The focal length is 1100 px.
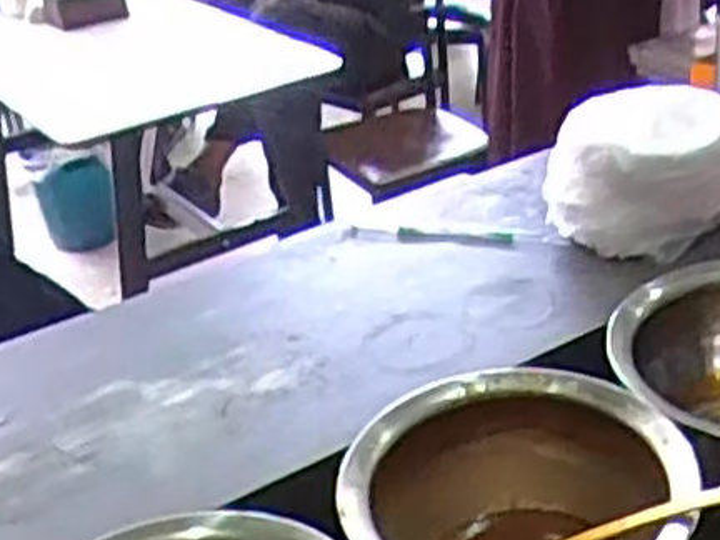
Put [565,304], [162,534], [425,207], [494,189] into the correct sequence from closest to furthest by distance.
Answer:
[162,534], [565,304], [494,189], [425,207]

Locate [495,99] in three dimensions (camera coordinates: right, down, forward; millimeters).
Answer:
(332, -418, 2672)

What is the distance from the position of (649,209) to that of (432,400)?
31.9 cm

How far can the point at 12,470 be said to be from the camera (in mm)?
874

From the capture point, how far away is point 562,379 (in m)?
0.868

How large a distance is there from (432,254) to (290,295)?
0.142m

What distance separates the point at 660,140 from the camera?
102.7 cm

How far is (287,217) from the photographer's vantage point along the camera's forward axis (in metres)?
2.338

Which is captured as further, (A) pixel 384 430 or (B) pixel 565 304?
(B) pixel 565 304

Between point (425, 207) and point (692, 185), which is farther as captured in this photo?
point (425, 207)

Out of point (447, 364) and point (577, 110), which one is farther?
point (577, 110)

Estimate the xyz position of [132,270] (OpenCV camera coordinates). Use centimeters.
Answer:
(-43.2, 0.3, 218.3)

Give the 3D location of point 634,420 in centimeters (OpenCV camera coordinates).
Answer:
(20.7, 11.4, 81.1)

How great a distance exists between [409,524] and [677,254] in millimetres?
377

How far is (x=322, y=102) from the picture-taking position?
2.562 metres

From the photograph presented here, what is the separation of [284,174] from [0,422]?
1.682 metres

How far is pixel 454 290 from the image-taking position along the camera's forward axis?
1035 mm

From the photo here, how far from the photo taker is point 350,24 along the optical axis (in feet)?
9.463

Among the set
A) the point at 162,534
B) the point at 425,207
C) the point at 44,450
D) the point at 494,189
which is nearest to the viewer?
the point at 162,534

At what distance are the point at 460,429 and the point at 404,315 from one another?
138 mm

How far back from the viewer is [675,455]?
2.558 feet

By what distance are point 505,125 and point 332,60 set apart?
528mm

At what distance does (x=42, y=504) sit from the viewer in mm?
834
